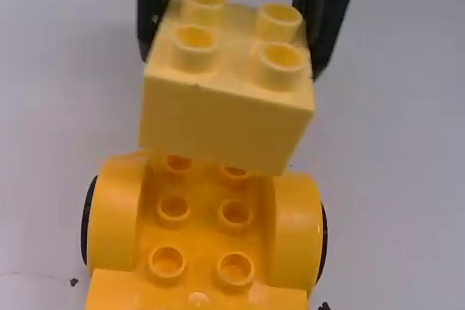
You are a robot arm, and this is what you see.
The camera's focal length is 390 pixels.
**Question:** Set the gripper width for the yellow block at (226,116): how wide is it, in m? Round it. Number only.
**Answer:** 0.03

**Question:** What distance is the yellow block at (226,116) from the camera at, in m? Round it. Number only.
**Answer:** 0.07

